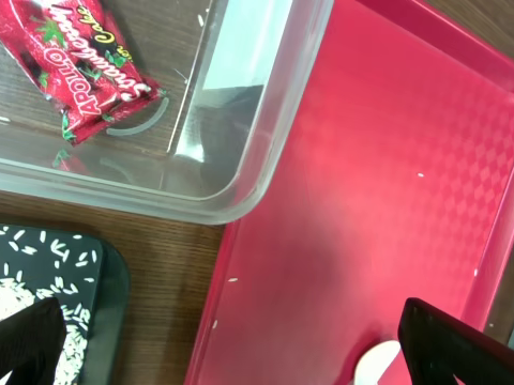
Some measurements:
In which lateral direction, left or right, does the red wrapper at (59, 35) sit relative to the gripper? Left
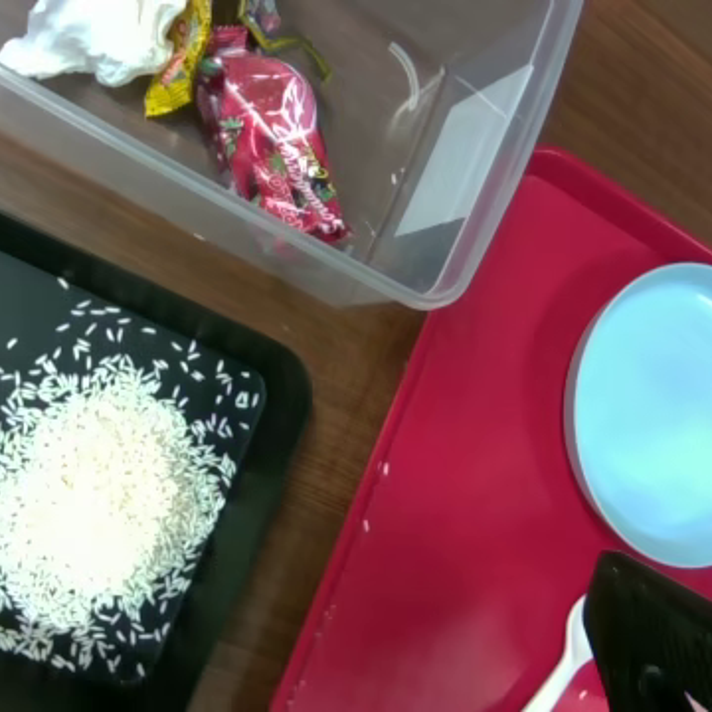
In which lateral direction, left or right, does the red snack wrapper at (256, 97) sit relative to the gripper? Left
